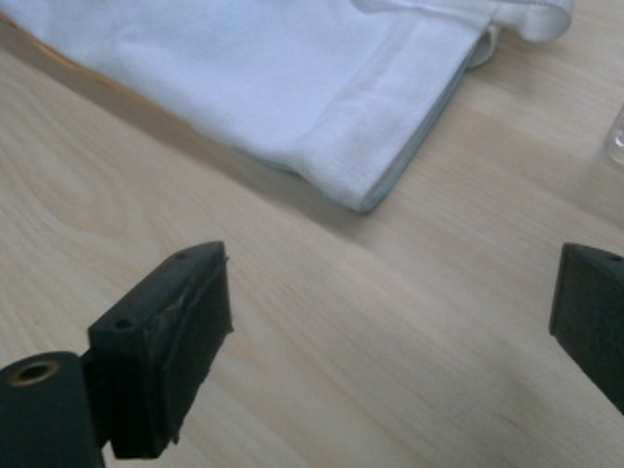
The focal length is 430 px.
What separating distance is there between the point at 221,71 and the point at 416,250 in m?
0.119

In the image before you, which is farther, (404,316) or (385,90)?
(385,90)

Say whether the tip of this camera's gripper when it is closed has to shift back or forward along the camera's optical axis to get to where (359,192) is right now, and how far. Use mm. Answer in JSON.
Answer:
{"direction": "forward", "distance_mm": 35}

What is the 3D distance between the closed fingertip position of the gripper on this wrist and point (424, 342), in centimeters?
3.2

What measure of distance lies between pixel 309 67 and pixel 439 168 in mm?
73

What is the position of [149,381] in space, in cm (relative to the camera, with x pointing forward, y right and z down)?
(6.3, -2.3, 2.1)

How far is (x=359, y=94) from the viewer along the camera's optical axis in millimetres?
165

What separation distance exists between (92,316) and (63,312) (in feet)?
0.039

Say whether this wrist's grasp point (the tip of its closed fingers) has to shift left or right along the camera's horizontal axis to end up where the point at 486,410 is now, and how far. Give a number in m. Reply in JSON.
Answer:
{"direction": "right", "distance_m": 0.028}

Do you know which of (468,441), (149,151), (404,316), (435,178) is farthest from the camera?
(149,151)

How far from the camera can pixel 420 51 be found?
167mm

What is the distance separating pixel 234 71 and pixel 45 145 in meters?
0.093

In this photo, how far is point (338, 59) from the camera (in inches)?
7.10

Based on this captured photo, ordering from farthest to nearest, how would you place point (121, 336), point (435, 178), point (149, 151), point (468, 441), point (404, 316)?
1. point (149, 151)
2. point (435, 178)
3. point (404, 316)
4. point (468, 441)
5. point (121, 336)

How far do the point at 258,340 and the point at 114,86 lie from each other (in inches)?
5.98

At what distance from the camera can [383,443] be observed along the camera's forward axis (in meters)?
0.113

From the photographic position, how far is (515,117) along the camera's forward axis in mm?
159

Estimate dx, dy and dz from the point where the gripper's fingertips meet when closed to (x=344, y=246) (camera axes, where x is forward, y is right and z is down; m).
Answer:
(0.034, -0.008, -0.002)

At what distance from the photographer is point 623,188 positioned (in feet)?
0.444

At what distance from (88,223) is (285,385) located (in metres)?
0.105

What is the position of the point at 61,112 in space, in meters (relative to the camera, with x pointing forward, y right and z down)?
(0.213, -0.119, -0.058)

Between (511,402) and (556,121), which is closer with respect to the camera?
(511,402)

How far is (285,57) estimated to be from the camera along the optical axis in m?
0.187

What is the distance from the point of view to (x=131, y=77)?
0.651 feet

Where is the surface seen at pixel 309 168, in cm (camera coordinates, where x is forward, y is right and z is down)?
(15.3, -0.1, -2.3)

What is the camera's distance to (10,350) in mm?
151

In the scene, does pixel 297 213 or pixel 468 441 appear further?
pixel 297 213
